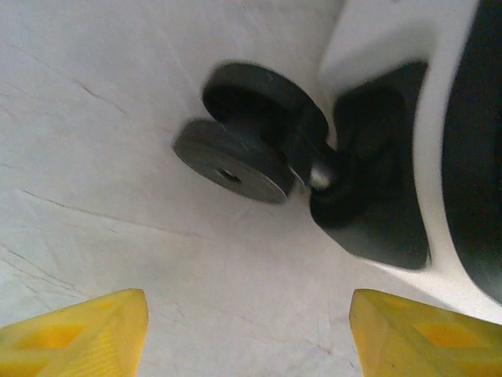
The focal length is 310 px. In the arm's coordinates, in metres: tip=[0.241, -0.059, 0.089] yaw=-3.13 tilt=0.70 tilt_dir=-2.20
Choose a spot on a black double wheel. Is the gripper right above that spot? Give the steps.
Black double wheel: pixel (244, 156)
Going straight down, the gripper lands at: (184, 270)
Gap right in the picture ~ 0.008 m
Gap up in the picture ~ 0.049 m
Picture right, in the arm's axes = (cos(yaw), sin(yaw)) = (cos(-3.13), sin(-3.13)) = (-1.000, -0.012)
Picture up, in the arm's axes = (-sin(yaw), cos(yaw)) = (0.012, -1.000)
Move = gap right * picture right + gap up * picture up = 0.008 * (-1.000, -0.012) + 0.049 * (0.012, -1.000) = (-0.007, -0.049) m
Target = tip + move = (0.241, -0.059) + (-0.007, -0.049) = (0.234, -0.108) m
Distance to move = sqrt((-0.007)**2 + (-0.049)**2) = 0.049 m
Lined up (within 0.02 m)? 0.049 >= 0.02, so no
